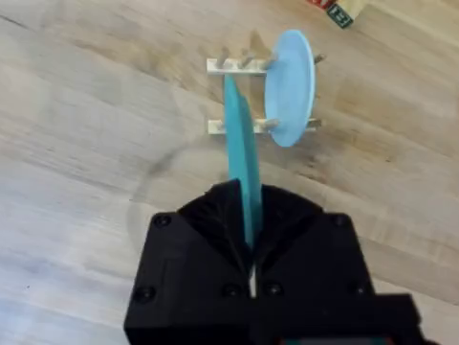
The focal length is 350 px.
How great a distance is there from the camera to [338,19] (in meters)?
0.407

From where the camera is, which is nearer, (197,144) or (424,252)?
(197,144)

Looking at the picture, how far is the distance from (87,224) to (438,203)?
43.9 centimetres

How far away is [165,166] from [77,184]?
9.6cm

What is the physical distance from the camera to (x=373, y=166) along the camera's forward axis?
0.437 m

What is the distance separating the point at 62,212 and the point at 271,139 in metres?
0.248

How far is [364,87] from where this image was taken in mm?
428

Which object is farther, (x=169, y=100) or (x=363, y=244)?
(x=363, y=244)

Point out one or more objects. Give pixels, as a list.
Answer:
- dish rack (243, 94)
- teal plate (244, 152)

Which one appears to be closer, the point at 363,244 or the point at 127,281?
the point at 127,281

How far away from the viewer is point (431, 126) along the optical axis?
443 millimetres

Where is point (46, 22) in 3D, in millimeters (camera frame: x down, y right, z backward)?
(-159, -194, -379)

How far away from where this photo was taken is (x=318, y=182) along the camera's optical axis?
0.429 meters

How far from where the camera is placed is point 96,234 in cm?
40.1

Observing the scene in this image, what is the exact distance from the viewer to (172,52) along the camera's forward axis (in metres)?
0.397

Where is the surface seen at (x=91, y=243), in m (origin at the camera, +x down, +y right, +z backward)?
(0.080, -0.154, -0.401)

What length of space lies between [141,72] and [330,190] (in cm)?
26.4

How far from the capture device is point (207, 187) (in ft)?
1.352
